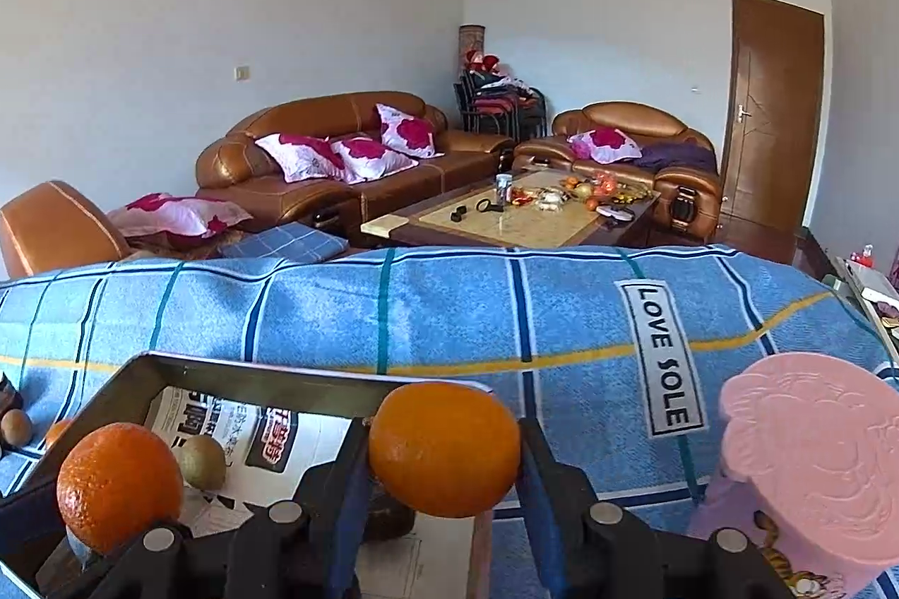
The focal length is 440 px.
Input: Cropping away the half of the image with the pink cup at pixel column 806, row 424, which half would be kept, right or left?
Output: Left.
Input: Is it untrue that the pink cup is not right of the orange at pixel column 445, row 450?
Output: Yes.
